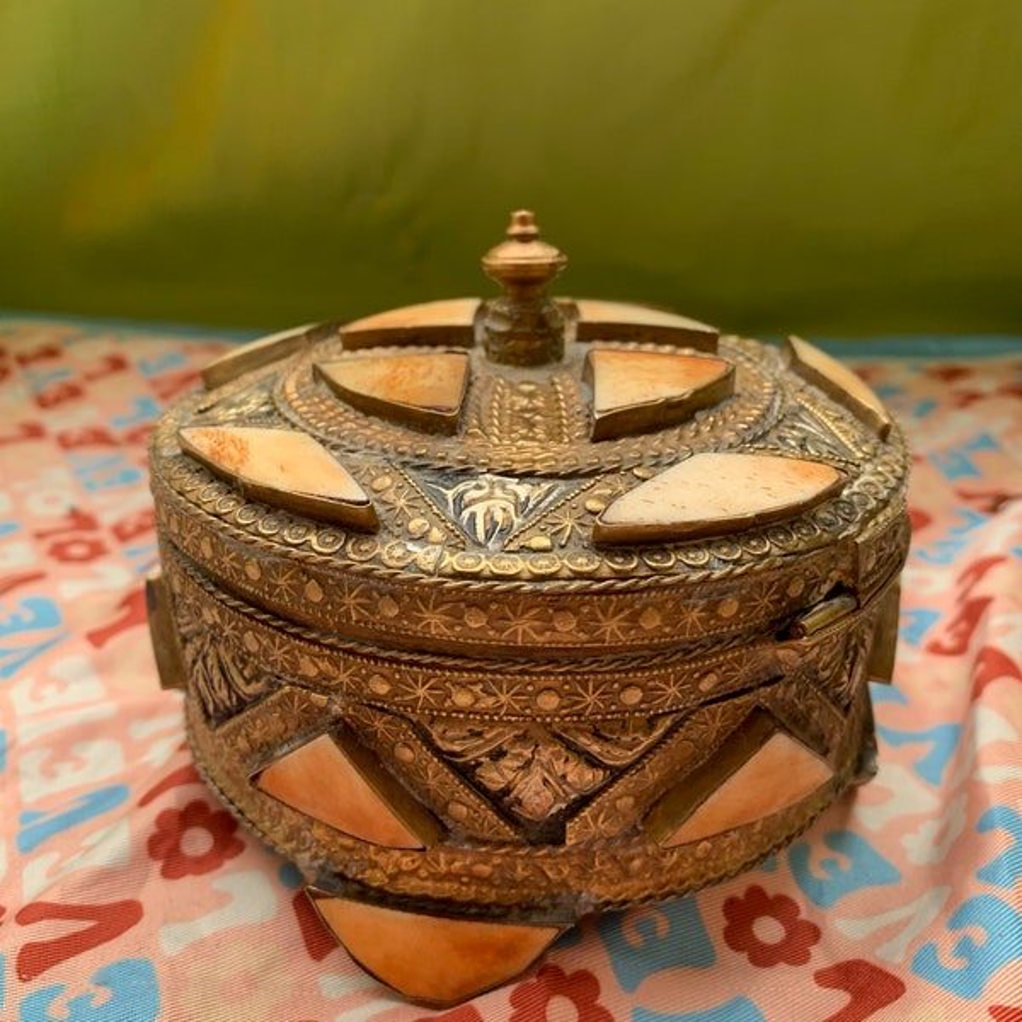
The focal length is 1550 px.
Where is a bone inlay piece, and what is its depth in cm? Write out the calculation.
Location: (431, 947)
Edge pixels: (324, 922), (530, 963)
Span in pixels = √((530 − 324)² + (963 − 922)²) = 210 px
Physical span ≈ 3.5 cm
Distance from the camera = focal length × physical span / span in pixels = 1550 × 3.5 / 210 = 25.8 cm
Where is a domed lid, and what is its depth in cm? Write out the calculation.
Location: (532, 457)
Edge pixels: (154, 457), (900, 462)
Span in pixels = √((900 − 154)² + (462 − 457)²) = 746 px
Physical span ≈ 12.6 cm
Distance from the camera = focal length × physical span / span in pixels = 1550 × 12.6 / 746 = 26.2 cm
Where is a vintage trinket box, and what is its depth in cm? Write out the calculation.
Location: (525, 608)
Edge pixels: (164, 670), (907, 540)
Span in pixels = √((907 − 164)² + (670 − 540)²) = 754 px
Physical span ≈ 12.4 cm
Distance from the camera = focal length × physical span / span in pixels = 1550 × 12.4 / 754 = 25.5 cm
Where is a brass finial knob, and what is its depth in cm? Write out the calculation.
Location: (523, 297)
Edge pixels: (523, 210), (523, 365)
Span in pixels = 365 − 210 = 155 px
Physical span ≈ 2.8 cm
Distance from the camera = focal length × physical span / span in pixels = 1550 × 2.8 / 155 = 28.0 cm
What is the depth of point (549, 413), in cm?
26.9
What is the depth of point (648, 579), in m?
0.236
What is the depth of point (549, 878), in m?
0.260
